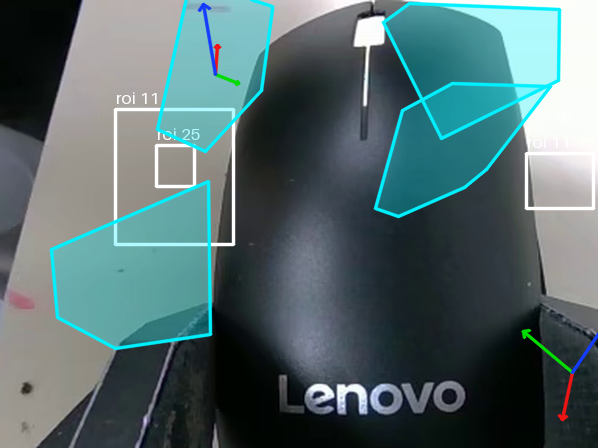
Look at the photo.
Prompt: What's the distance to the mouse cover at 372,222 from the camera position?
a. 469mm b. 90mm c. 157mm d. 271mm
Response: b.

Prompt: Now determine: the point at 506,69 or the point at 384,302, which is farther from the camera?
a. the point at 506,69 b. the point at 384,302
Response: a.

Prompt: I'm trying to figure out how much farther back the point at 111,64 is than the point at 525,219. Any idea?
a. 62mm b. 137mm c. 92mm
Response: c.

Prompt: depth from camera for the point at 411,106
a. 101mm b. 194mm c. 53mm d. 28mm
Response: a.

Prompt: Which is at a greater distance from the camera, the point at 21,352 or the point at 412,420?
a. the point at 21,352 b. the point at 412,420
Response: a.

